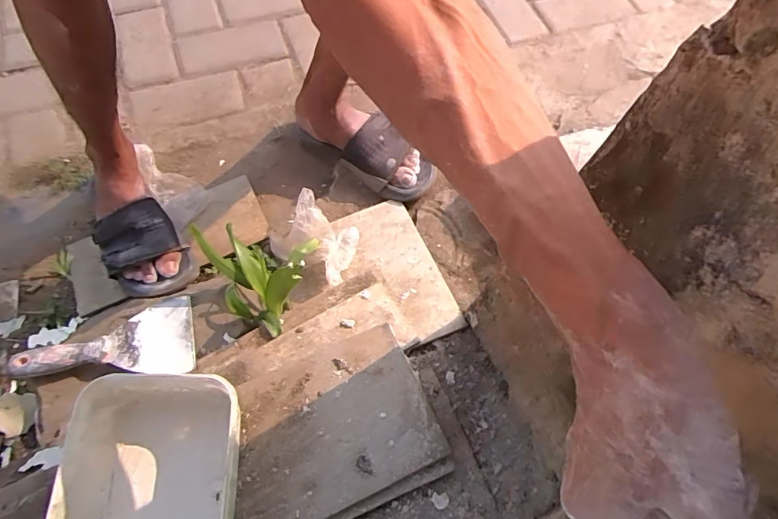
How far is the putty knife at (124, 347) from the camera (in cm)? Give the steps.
Opposite edges: (7, 361), (195, 345)
Actual span across the view ≈ 22.6 cm
Apparent span = √((195 - 7)² + (361 - 345)²) = 189 px
Focal length ≈ 450 px
Distance from the camera = focal length · actual span / apparent span = 450 · 22.6 / 189 = 53.8 cm
